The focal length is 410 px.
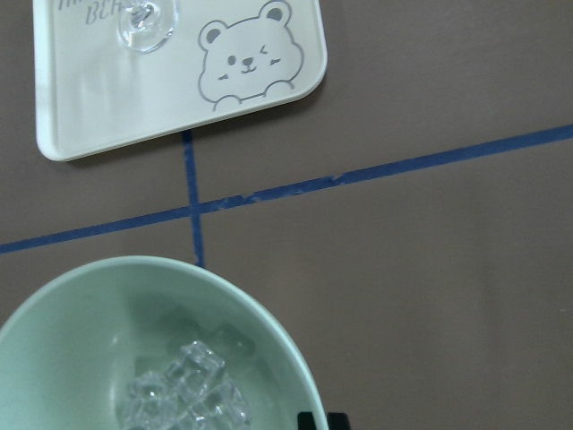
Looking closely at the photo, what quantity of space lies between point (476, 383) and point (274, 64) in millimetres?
310

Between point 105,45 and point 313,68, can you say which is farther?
point 105,45

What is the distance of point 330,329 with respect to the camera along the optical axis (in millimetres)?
333

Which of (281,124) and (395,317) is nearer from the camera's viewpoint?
(395,317)

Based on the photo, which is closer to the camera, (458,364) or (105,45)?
(458,364)

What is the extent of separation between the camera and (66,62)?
17.00 inches

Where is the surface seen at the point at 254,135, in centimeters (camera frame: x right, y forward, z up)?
(-3.0, 37.3, 7.0)

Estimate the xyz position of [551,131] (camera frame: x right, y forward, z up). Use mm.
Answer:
(201, 315, 63)

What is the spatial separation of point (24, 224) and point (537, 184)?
0.467 m

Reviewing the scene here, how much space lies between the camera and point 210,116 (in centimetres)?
37.6

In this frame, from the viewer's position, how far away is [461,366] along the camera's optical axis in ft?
1.009

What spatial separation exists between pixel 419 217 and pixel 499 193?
0.202 ft

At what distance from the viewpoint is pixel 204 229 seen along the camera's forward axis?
37.0 cm

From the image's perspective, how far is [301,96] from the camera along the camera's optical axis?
14.25 inches

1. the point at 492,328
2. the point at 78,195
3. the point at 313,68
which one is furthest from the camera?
the point at 78,195

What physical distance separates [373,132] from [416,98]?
0.146ft

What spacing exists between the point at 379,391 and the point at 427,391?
3.6 cm

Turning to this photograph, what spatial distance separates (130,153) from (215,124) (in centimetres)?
9.0

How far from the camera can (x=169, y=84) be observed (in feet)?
1.306

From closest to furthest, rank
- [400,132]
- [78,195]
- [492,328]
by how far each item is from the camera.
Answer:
[492,328], [400,132], [78,195]

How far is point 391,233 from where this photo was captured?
33.3 centimetres

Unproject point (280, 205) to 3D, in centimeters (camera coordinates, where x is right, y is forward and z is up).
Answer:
(-0.6, 35.8, 0.7)

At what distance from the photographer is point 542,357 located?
297 mm
